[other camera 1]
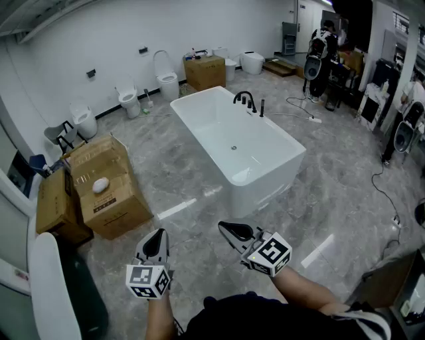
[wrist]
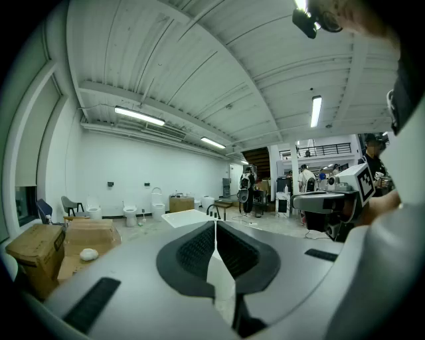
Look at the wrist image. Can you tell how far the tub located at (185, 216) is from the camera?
Approx. 1.94 meters

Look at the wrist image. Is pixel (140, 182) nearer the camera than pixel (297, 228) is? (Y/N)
N

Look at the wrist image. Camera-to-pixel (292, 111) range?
Approx. 2.08 meters

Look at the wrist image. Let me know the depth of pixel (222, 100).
Approx. 2.02 meters

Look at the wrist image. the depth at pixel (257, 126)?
Approx. 3.04 meters

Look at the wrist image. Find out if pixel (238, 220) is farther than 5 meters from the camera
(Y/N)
N

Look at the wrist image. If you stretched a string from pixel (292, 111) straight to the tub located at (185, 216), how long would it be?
Approx. 3.70 meters

